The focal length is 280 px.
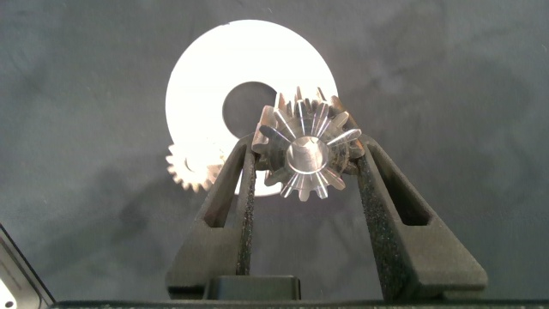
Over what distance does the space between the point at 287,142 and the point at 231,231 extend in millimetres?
42

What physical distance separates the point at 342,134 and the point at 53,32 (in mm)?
252

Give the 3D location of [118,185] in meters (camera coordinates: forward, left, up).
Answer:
(0.241, 0.139, -0.027)

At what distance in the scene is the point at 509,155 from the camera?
233 mm

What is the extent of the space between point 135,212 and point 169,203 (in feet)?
0.11

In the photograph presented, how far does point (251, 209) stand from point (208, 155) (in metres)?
0.14

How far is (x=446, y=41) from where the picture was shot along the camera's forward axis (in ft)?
0.72

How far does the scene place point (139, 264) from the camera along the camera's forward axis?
0.25 meters

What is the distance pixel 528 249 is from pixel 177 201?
0.32 meters

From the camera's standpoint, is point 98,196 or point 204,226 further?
point 98,196

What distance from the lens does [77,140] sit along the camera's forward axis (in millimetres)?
235

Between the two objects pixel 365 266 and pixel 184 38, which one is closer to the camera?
pixel 184 38

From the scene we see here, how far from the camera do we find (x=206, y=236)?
0.07 meters

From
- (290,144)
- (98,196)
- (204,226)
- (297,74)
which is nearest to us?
(204,226)

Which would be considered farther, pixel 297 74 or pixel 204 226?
pixel 297 74

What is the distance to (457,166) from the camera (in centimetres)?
23.5

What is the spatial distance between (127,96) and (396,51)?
22.2 centimetres

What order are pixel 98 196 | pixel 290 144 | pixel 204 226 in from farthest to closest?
pixel 98 196
pixel 290 144
pixel 204 226

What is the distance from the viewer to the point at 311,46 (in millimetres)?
212

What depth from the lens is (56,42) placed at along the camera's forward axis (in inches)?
8.76

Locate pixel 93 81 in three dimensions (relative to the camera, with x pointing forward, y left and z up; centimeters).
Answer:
(22.7, 15.2, 6.1)

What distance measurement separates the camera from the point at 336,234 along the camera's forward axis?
0.810 ft

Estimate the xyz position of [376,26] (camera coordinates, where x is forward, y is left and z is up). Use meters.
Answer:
(0.218, -0.077, 0.101)
